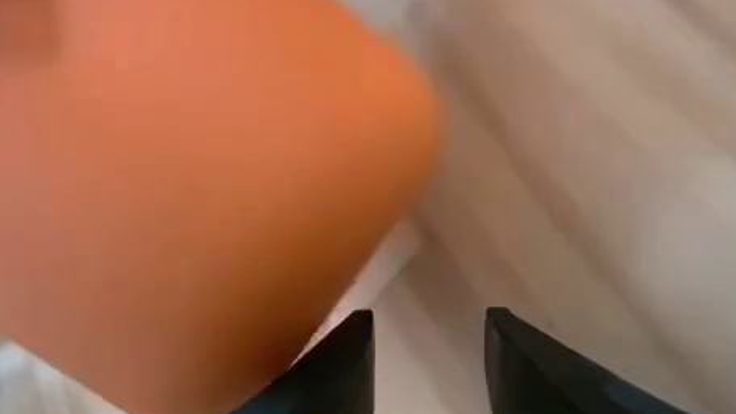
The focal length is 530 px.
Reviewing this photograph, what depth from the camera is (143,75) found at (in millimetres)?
66

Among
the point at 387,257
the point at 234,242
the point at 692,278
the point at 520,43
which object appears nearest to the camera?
the point at 234,242

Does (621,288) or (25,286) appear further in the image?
(621,288)

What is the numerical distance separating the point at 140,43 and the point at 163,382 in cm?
4.3

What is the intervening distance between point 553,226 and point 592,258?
0.010 m

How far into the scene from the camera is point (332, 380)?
72mm

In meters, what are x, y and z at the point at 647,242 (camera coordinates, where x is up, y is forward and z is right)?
(-0.007, 0.094, 0.051)

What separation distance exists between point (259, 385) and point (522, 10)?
93 millimetres

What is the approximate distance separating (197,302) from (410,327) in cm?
7.6

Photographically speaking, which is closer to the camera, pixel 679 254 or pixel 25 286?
pixel 25 286

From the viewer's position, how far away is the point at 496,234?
116mm

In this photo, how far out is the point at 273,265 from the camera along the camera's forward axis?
6.6 cm

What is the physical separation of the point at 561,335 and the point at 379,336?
0.051m

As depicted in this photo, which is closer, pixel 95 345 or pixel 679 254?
pixel 95 345

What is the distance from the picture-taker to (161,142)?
0.213 ft

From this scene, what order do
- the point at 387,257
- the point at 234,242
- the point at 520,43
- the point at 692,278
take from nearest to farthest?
1. the point at 234,242
2. the point at 692,278
3. the point at 520,43
4. the point at 387,257

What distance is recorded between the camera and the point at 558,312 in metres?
0.105

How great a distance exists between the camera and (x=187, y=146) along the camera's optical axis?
0.065m

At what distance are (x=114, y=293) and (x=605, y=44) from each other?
9.5 centimetres

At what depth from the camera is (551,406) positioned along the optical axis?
0.072 meters

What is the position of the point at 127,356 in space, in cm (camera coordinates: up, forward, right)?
(-1.9, 6.7, -3.1)

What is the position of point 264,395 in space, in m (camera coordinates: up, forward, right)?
(-0.024, 0.067, -0.013)

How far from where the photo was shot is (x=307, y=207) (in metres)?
0.066
